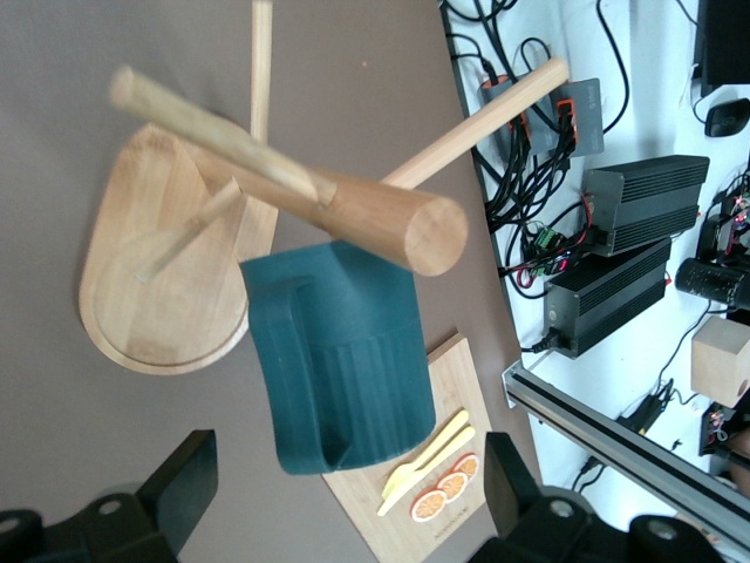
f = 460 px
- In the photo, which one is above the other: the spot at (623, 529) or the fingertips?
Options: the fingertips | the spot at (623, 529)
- the fingertips
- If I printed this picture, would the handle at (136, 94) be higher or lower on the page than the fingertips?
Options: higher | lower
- higher
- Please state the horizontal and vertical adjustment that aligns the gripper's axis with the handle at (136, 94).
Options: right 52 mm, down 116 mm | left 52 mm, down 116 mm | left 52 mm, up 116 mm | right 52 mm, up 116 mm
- left 52 mm, up 116 mm
